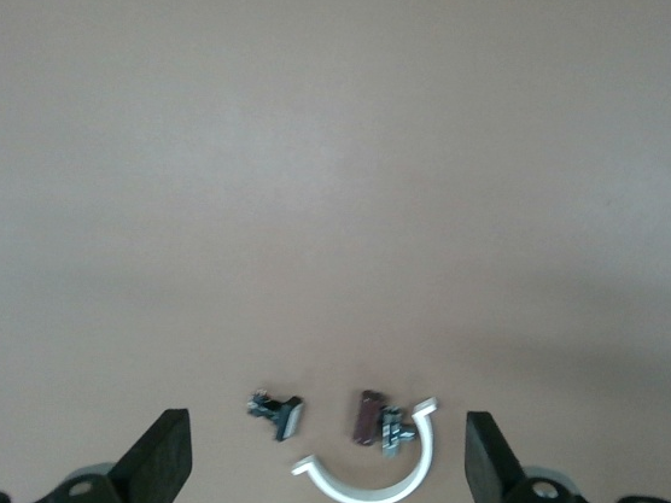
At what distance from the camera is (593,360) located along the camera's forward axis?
0.527 meters

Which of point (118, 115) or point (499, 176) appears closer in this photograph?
point (499, 176)

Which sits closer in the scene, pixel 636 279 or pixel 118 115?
pixel 636 279

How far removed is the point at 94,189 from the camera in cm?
61.9

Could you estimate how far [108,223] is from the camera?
24.40 inches

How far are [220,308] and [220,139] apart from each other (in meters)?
0.211

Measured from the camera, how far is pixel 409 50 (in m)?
0.534

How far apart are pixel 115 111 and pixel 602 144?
586 millimetres

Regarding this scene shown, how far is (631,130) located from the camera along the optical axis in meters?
0.499

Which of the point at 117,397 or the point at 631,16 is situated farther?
the point at 117,397

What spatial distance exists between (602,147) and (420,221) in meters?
0.217

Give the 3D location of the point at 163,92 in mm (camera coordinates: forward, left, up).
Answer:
(590, 212, 197)

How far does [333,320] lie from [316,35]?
1.113 feet

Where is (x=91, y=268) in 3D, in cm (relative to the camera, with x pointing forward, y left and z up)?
(63.0, 32.3, -2.3)

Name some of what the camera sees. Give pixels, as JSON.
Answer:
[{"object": "white ring", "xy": [368, 499]}]

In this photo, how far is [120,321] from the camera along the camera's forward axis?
0.630 m

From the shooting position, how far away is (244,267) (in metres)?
0.593

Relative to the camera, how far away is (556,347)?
533 mm
